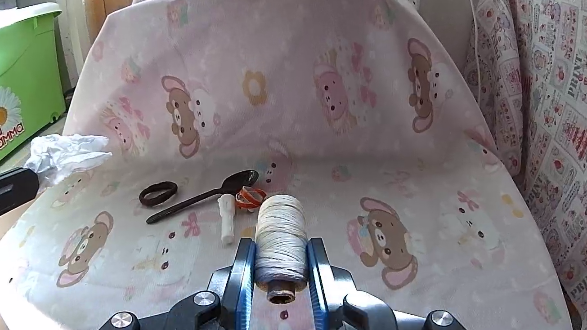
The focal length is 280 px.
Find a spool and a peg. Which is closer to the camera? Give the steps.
Spool: pixel (281, 245), depth ≈ 11.3 cm
Peg: pixel (226, 216), depth ≈ 22.9 cm
Compare the depths: 11.3 < 22.9
Closer: spool
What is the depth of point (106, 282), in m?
0.177
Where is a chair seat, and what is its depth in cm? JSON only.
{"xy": [371, 186], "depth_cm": 26.6}
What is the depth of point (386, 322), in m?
0.067
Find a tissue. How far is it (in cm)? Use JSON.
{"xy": [65, 155], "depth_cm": 13.6}
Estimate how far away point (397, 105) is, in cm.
26.5
